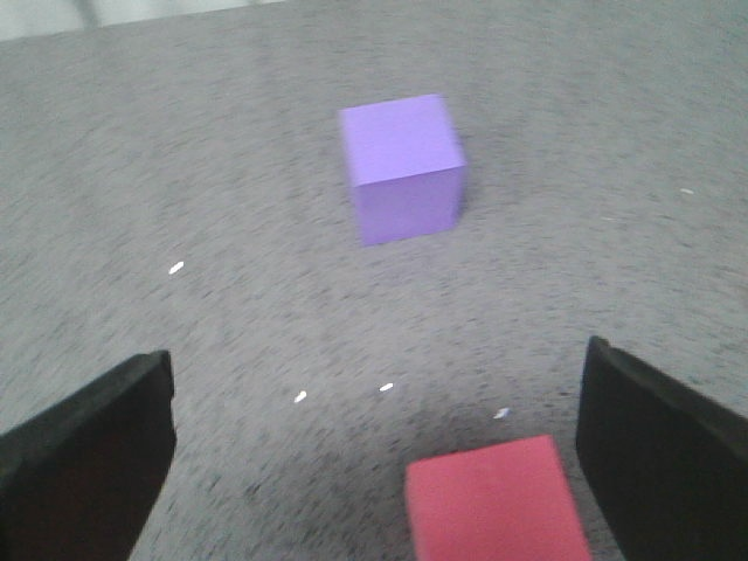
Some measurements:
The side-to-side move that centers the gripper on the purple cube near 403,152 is 20 mm right.
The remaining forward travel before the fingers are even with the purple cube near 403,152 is 223 mm.
